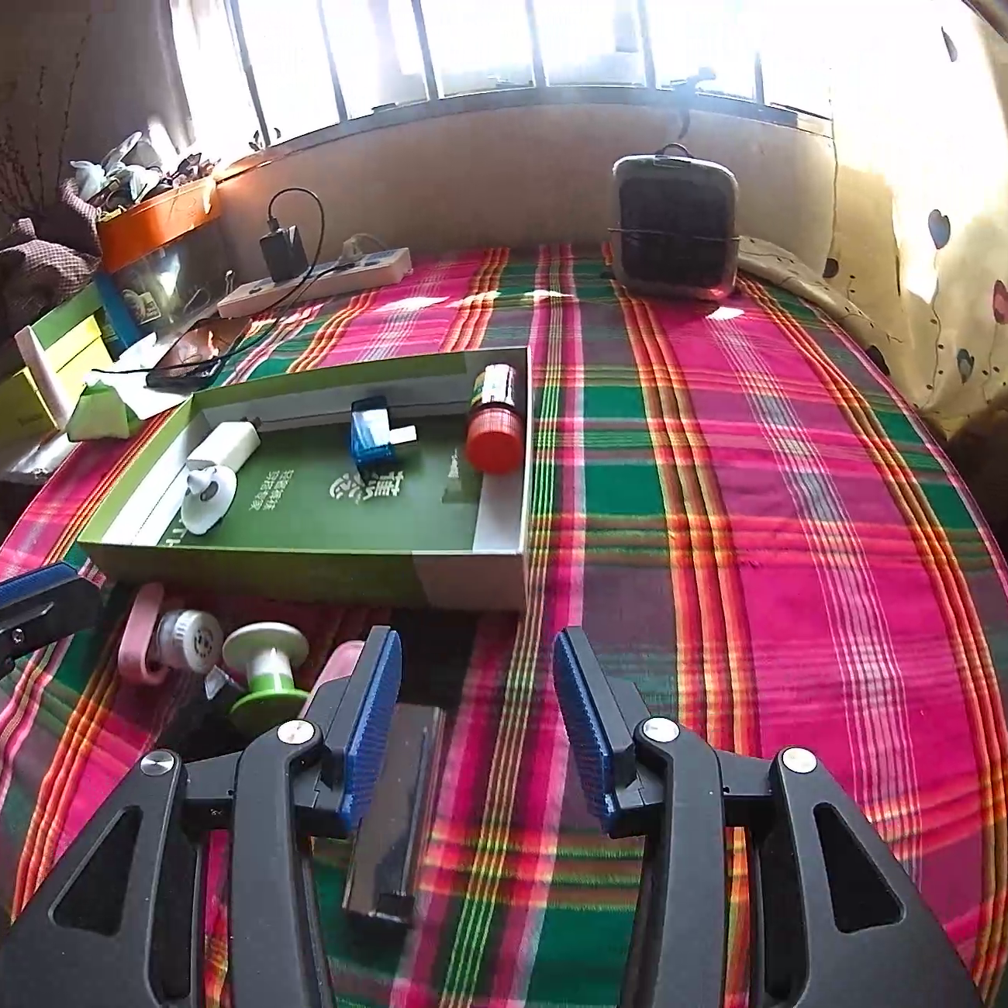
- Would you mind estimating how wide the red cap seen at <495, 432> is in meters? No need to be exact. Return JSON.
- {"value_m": 0.03}
